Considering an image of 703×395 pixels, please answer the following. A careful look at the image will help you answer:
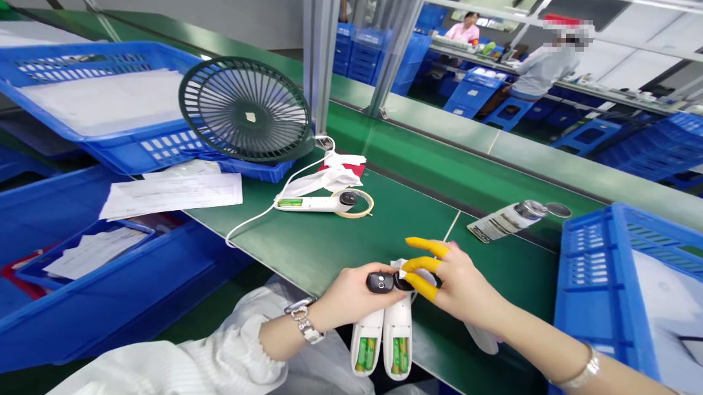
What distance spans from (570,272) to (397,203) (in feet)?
1.16

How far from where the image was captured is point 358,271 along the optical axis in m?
0.25

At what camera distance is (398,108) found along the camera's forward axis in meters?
0.88

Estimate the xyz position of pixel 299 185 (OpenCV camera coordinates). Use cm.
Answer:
(-10.9, -3.4, 42.1)

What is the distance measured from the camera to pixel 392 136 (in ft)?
2.37

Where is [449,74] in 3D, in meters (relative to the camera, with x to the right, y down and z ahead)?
(1.604, -2.681, 3.448)

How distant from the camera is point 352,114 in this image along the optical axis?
2.615 feet

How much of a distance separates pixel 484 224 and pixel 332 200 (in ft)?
0.95

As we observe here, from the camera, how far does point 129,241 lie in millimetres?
657

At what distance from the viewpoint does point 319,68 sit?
384 millimetres

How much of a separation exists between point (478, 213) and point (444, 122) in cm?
57.5

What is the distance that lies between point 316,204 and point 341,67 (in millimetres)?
3373

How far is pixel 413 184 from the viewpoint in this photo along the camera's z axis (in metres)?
0.51

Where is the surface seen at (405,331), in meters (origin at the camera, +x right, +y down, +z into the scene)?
(0.067, 0.223, 0.245)

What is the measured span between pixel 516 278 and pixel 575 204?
16.10 inches

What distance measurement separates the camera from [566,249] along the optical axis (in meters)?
0.41

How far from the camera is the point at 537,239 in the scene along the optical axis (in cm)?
47.5

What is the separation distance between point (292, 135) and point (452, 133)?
2.171ft
